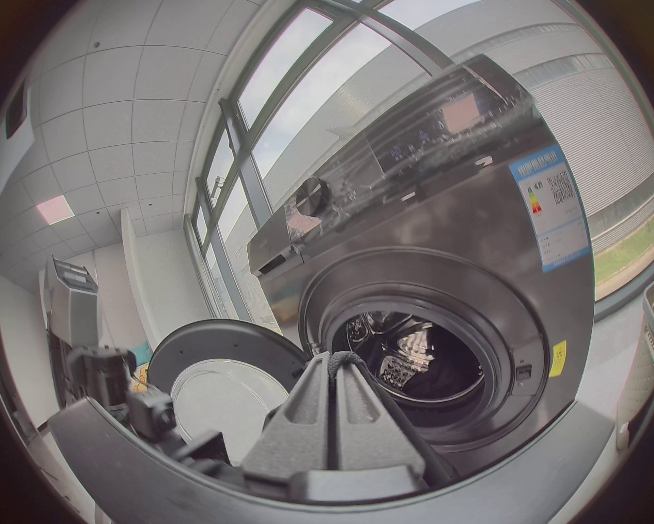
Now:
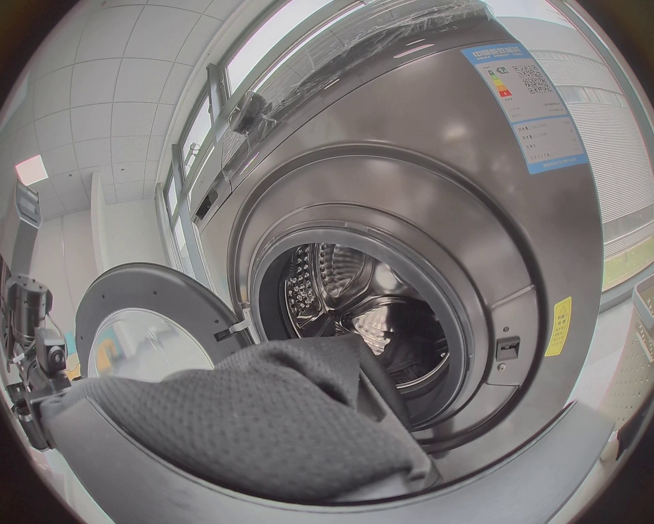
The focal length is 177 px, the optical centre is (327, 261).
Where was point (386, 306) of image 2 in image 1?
[426, 329]
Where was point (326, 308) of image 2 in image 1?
[372, 332]
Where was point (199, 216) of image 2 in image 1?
[263, 271]
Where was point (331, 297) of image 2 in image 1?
[378, 323]
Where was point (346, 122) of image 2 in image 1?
[413, 229]
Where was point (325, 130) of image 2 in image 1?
[396, 233]
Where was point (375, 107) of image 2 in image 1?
[436, 221]
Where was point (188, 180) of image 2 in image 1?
[216, 211]
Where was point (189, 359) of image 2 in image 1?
[271, 396]
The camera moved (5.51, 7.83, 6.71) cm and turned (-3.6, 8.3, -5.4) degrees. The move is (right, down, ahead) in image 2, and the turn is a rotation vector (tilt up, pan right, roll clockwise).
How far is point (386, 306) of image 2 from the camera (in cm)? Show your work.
In image 1: (426, 329)
Lens distortion: too large to triangulate
Estimated depth ≈ 46.9 cm
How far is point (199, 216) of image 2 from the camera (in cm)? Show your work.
In image 1: (263, 271)
Lens distortion: too large to triangulate
Estimated depth ≈ 32.2 cm
